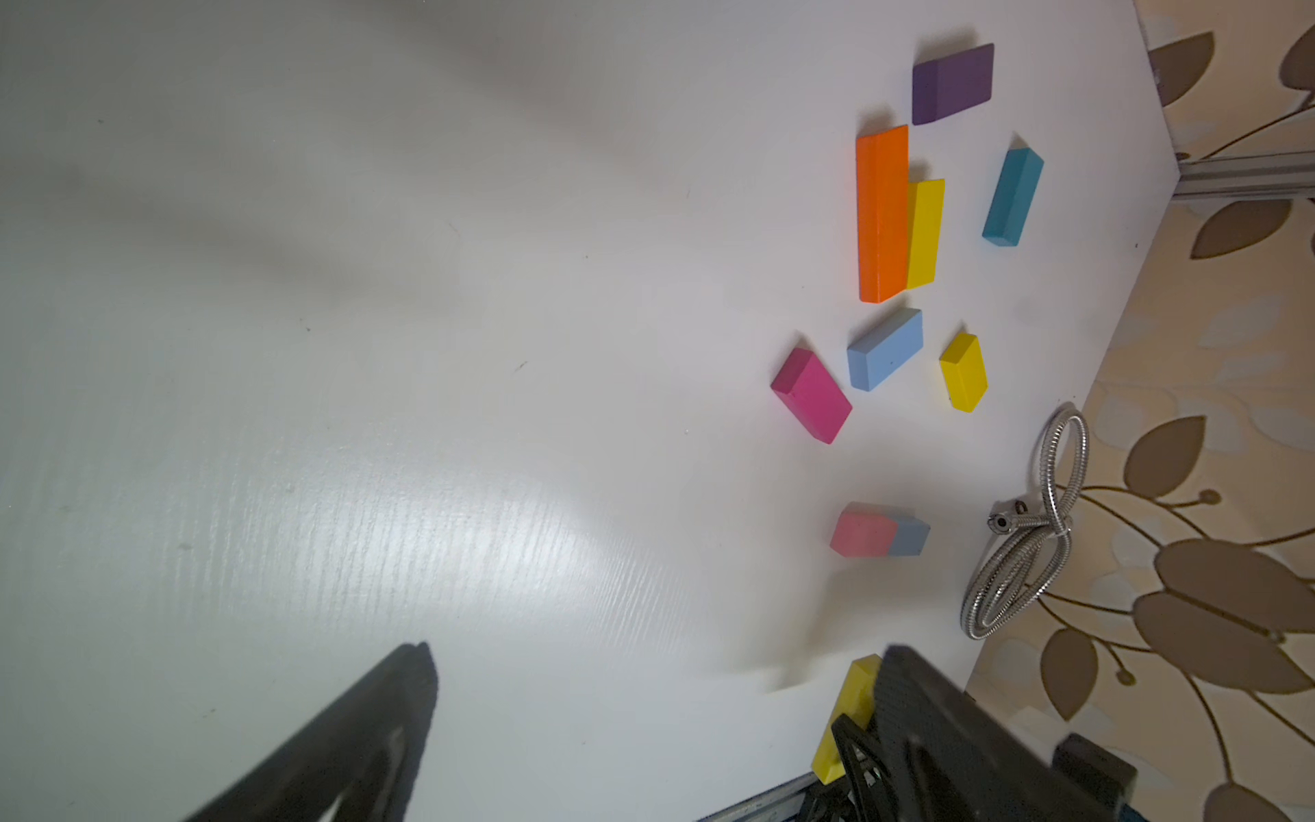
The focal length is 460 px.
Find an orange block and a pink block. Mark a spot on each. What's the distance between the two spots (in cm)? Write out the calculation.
Orange block: at (883, 149), depth: about 25.3 cm
Pink block: at (805, 386), depth: about 27.1 cm
Offset across the image: about 12.8 cm
Depth offset = 27.1 - 25.3 = 1.8 cm
Distance = sqrt(offset across the image^2 + depth offset^2) = sqrt(12.8^2 + 1.8^2) = 12.9 cm
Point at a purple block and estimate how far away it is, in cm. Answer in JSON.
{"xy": [952, 81], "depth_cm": 26.7}
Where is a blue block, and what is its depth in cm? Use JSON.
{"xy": [1020, 172], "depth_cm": 33.3}
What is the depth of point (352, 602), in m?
0.181
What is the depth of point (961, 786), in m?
0.070
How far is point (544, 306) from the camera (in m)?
0.191
